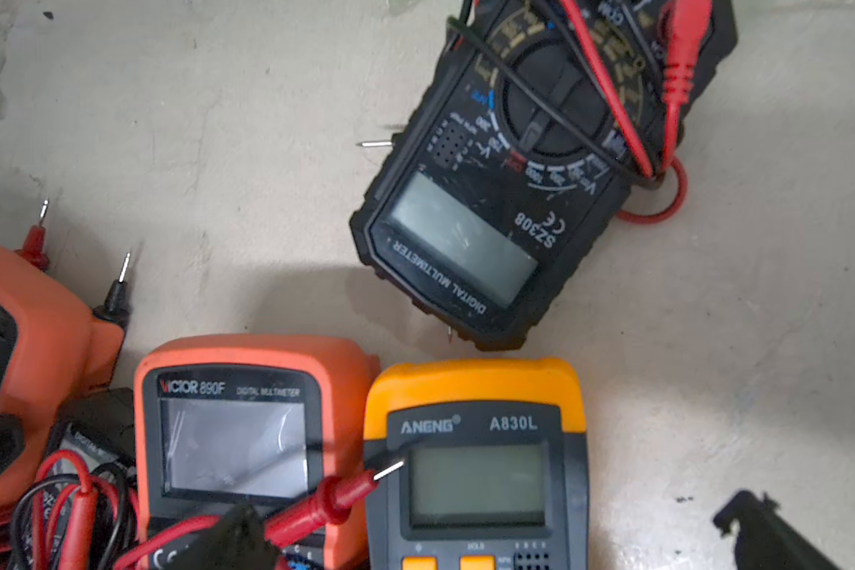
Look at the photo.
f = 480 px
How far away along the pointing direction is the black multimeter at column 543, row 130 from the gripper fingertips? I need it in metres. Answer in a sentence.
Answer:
I'd say 0.076 m.
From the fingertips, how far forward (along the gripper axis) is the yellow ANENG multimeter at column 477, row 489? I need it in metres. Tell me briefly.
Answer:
Looks like 0.039 m.
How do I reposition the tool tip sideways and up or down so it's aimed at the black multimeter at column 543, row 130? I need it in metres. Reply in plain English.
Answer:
Needs 0.012 m to the right and 0.057 m up to point at the black multimeter at column 543, row 130.
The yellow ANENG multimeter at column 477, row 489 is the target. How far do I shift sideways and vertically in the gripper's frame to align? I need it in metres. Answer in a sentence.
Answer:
The sideways and vertical offset from the gripper's axis to the yellow ANENG multimeter at column 477, row 489 is 0.007 m to the left and 0.035 m down.
